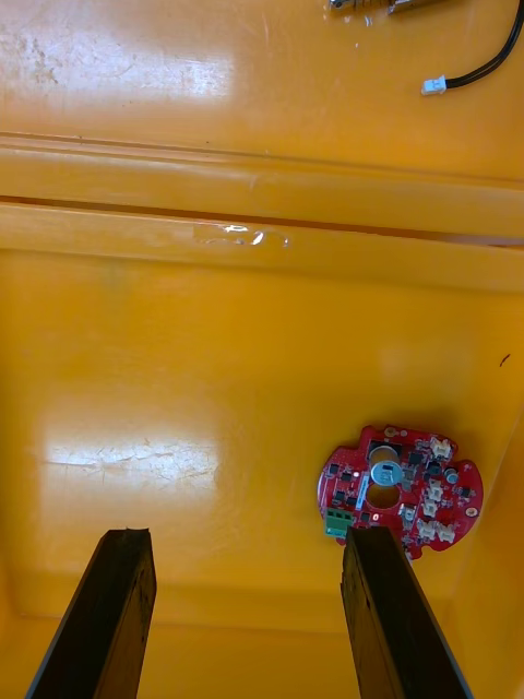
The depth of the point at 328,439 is 0.241 m.
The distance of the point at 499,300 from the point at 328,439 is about 0.114 m.
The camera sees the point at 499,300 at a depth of 0.211 m.
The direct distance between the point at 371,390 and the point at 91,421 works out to 0.154 m.
